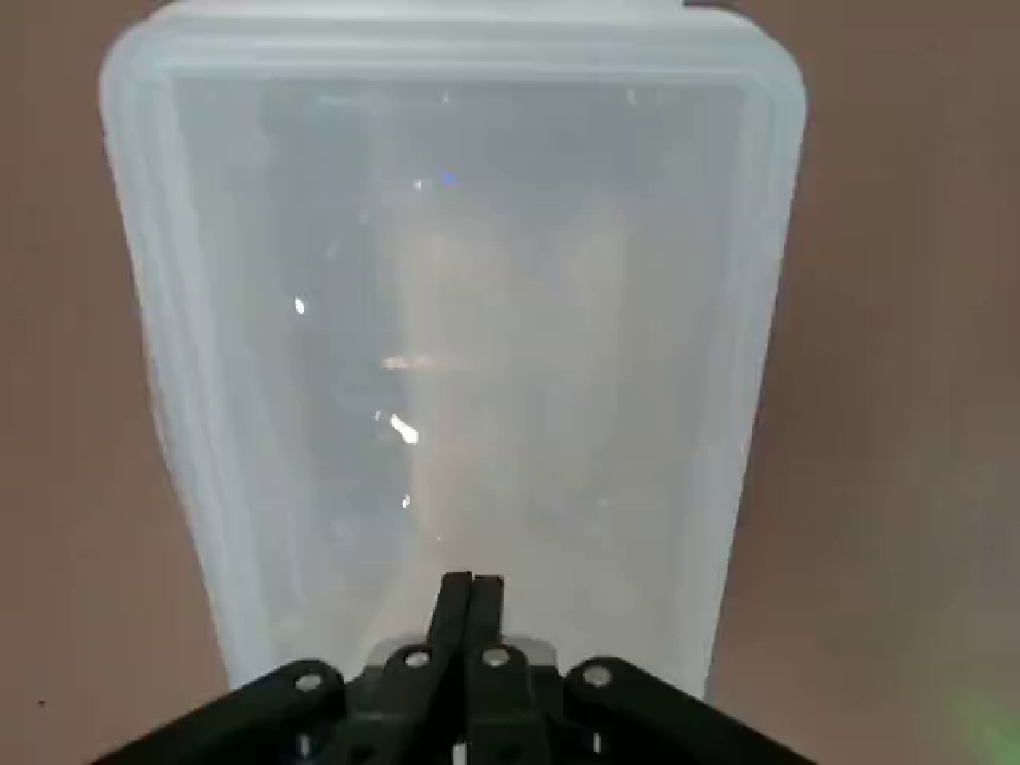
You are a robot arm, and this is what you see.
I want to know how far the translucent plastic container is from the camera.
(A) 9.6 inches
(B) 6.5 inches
A
